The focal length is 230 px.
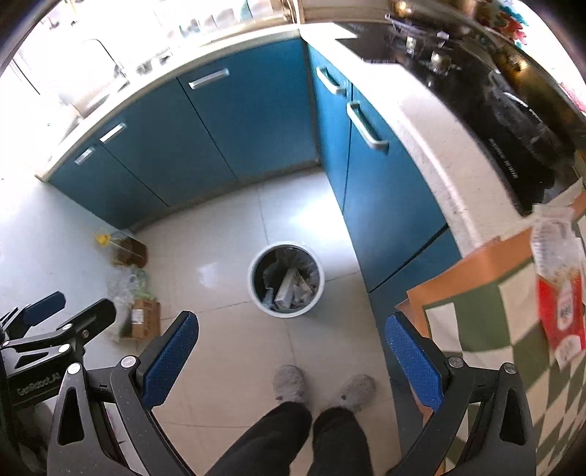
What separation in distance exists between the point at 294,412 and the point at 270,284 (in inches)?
18.27

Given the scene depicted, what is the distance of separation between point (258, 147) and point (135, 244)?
819 millimetres

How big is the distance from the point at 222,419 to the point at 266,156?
1.205m

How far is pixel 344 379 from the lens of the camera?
77.0 cm

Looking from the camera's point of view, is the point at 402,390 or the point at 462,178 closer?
the point at 462,178

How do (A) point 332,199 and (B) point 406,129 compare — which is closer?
(B) point 406,129

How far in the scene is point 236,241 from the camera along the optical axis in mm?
1043

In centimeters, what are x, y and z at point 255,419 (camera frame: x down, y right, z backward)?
(74.5, -14.1, -76.0)

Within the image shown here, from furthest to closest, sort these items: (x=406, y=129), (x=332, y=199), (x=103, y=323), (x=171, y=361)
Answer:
(x=332, y=199) > (x=406, y=129) > (x=103, y=323) > (x=171, y=361)

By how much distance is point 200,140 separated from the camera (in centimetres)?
74.9

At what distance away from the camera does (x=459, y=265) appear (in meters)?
0.190

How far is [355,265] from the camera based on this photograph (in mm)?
902

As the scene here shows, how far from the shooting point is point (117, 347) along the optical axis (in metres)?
0.793

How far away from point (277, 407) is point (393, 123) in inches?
33.36

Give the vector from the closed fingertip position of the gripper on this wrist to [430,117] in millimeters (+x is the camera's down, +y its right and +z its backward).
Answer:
(-213, 192, -96)

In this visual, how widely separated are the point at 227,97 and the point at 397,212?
63.7 cm

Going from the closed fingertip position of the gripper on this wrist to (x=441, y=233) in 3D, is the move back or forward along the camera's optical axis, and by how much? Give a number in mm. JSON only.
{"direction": "forward", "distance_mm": 108}

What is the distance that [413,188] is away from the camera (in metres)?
0.280

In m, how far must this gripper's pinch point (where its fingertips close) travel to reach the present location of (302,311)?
0.553

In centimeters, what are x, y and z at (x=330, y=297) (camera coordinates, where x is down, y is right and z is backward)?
(20.3, 16.7, -88.5)

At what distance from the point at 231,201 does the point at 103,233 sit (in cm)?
73.7

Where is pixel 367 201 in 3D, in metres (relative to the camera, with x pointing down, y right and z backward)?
(-0.111, 0.193, -0.526)

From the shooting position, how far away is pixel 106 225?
0.942 m

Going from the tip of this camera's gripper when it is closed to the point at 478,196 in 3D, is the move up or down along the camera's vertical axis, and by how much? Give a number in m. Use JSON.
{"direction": "up", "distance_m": 0.092}

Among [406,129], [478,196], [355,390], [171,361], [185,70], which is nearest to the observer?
[171,361]

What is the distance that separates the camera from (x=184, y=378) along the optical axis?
2.805 ft

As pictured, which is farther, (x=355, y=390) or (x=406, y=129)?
(x=355, y=390)
